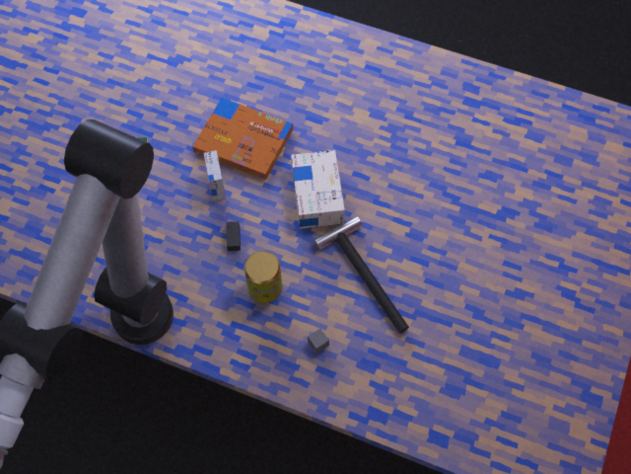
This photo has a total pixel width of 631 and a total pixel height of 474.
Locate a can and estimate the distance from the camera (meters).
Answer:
(263, 276), 1.744 meters

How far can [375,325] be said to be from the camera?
5.948 ft

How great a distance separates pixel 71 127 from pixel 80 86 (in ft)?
0.395

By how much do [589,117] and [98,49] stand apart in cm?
121.1

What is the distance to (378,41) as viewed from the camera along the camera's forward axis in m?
2.149

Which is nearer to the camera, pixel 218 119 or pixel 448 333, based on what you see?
pixel 448 333

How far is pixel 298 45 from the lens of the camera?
2.145m

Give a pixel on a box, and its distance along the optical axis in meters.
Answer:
[244,137], 1.994 meters

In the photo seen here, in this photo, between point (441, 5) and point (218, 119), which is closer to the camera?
point (218, 119)

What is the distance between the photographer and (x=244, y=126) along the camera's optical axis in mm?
2008

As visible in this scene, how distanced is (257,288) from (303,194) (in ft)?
0.815

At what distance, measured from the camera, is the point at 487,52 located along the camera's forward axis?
115.36 inches

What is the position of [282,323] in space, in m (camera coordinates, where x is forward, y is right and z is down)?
(1.816, -0.070, 0.182)

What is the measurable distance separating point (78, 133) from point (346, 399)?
76.2 centimetres

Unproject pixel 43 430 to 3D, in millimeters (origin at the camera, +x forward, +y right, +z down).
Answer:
(2364, -747, 530)

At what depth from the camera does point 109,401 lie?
2398 millimetres

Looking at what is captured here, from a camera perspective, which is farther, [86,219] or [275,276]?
[275,276]

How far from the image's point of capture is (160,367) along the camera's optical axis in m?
2.441

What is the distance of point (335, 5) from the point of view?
302.8cm
